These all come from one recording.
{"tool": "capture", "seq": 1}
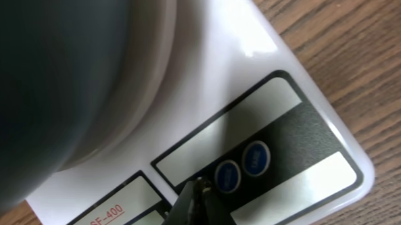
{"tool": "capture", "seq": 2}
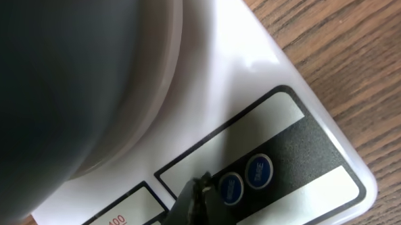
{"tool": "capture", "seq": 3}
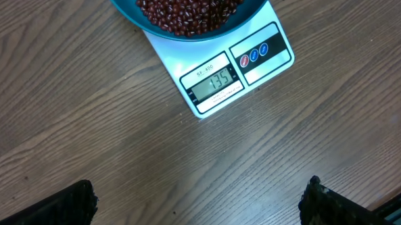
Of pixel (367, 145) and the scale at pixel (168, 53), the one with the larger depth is pixel (367, 145).
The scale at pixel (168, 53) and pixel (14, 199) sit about 29.2 cm from each other.
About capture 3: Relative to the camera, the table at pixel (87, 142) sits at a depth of 30.0 cm.
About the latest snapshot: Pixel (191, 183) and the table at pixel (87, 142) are 15.5 cm apart.
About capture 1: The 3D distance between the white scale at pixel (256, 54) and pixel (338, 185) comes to 6.0 cm.
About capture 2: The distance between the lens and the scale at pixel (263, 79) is 8.1 cm.
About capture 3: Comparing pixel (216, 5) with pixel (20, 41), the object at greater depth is pixel (20, 41).
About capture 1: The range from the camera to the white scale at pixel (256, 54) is 8.0 cm.
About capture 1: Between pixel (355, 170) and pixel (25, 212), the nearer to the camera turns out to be pixel (355, 170).
